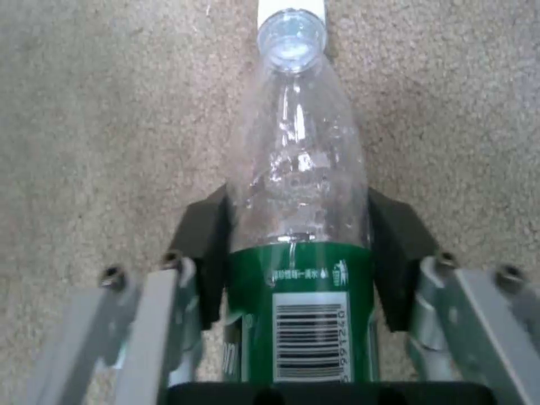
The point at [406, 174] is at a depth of 14 cm.
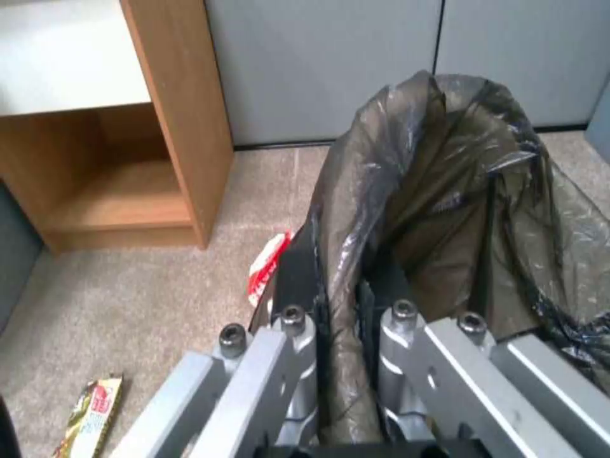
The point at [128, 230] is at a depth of 74 cm.
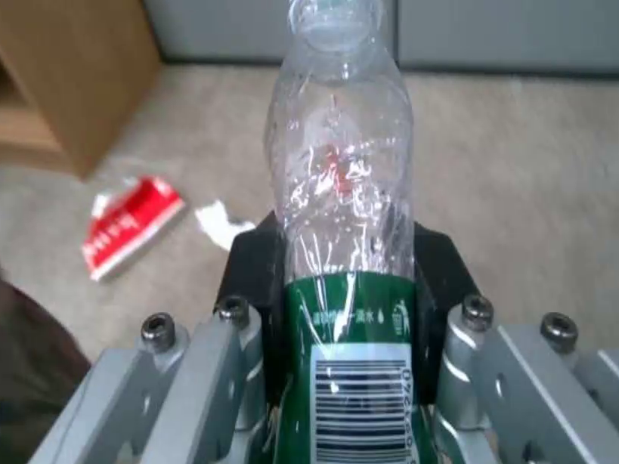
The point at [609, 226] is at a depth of 52 cm.
